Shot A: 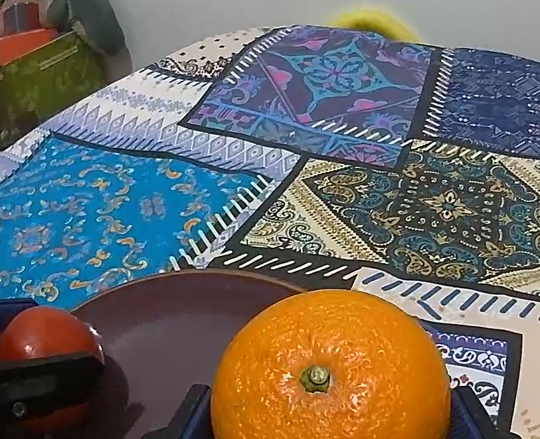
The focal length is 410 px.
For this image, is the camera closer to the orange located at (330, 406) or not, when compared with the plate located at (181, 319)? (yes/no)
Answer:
Yes
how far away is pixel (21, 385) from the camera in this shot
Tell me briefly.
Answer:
Looks like 0.101 meters.
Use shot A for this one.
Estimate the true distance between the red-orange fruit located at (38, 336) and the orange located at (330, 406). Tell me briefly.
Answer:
Close to 0.113 meters.
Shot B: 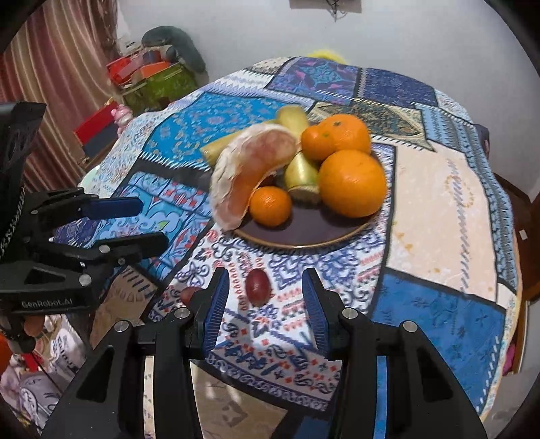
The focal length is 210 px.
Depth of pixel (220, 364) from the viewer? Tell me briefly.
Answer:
Roughly 0.128 meters.
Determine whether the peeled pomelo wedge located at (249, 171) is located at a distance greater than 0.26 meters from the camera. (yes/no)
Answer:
No
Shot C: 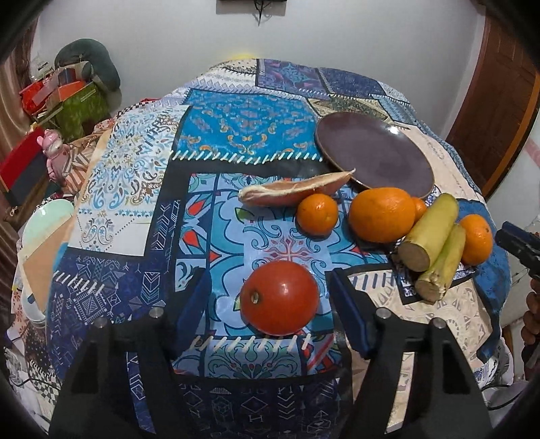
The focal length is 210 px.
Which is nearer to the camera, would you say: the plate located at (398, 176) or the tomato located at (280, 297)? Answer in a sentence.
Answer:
It looks like the tomato is nearer.
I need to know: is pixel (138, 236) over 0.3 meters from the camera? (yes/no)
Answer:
No
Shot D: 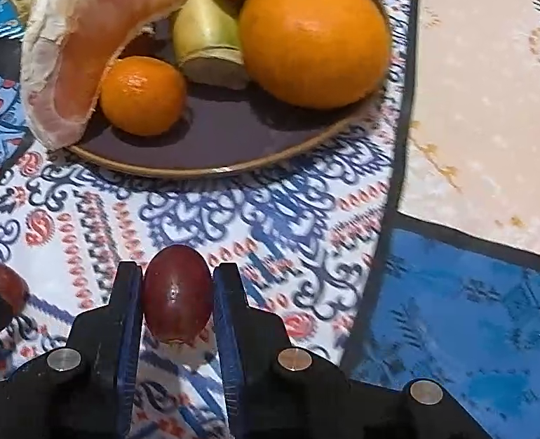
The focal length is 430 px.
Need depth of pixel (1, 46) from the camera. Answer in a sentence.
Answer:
I'd estimate 0.218 meters.
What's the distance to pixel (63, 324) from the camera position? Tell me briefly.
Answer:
Somewhere near 0.144 meters.
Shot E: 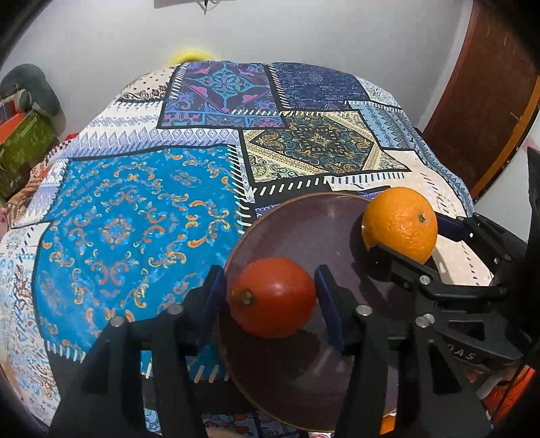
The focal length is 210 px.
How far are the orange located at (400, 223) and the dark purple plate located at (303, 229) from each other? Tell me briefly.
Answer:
Around 0.075 meters.
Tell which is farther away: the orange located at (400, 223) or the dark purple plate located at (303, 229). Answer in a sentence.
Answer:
The dark purple plate lies farther out.
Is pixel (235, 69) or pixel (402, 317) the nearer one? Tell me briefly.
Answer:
Pixel (402, 317).
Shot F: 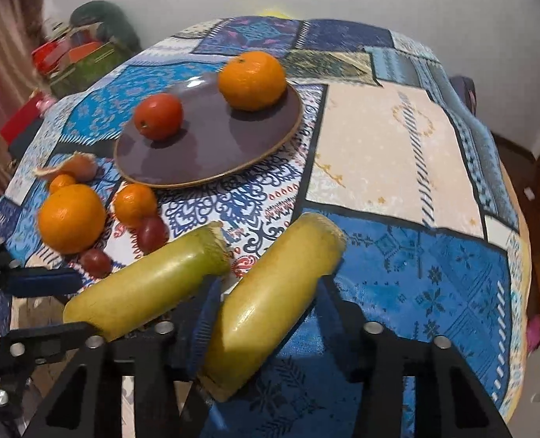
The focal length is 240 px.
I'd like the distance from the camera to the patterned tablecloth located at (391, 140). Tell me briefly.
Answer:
Estimated at 0.211 meters.
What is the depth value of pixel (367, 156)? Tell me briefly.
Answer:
Close to 0.201 meters.
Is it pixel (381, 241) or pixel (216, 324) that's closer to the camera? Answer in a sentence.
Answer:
Pixel (216, 324) is nearer the lens.
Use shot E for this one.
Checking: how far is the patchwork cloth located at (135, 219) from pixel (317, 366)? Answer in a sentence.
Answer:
My estimate is 0.194 meters.
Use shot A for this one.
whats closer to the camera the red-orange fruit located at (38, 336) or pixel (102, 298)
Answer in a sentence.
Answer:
The red-orange fruit located at (38, 336) sits closer.
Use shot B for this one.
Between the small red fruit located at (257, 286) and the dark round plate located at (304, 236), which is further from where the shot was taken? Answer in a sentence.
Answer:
My answer is the dark round plate.
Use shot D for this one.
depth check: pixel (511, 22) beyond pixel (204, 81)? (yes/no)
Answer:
Yes
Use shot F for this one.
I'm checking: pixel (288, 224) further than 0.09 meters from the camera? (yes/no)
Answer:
Yes
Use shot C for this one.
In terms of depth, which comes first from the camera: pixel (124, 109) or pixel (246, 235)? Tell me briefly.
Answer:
Going with pixel (246, 235).
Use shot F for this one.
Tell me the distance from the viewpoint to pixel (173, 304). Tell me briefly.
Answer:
Roughly 0.120 meters from the viewpoint.
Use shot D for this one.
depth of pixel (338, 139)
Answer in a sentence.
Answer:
The depth is 0.193 meters.
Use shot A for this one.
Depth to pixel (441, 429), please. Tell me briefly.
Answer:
About 0.085 meters.
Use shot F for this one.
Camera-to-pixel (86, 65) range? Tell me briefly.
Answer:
Close to 0.892 meters.
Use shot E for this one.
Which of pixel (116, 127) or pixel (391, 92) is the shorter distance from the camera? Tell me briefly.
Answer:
Closer: pixel (116, 127)
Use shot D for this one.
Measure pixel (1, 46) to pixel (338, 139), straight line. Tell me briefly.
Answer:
About 0.212 meters apart.
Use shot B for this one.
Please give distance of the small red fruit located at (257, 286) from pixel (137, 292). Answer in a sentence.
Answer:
They're about 0.120 meters apart.
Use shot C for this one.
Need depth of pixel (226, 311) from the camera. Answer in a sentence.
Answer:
The depth is 0.135 meters.
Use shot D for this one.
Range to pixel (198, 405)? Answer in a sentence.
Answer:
Pixel (198, 405) sits about 0.135 meters away.
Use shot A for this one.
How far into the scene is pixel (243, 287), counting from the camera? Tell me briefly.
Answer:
Close to 0.171 meters.
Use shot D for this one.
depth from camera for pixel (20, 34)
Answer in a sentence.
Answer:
Its depth is about 0.220 meters.
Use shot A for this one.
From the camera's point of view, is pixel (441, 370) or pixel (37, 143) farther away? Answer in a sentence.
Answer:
It's pixel (37, 143).
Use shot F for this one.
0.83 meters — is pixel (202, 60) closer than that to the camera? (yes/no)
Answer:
Yes
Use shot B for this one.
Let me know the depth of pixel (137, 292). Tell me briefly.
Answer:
0.167 meters.
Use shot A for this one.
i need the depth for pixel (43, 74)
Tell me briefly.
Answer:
Around 1.226 meters.
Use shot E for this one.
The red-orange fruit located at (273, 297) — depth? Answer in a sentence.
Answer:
That's 0.091 meters.
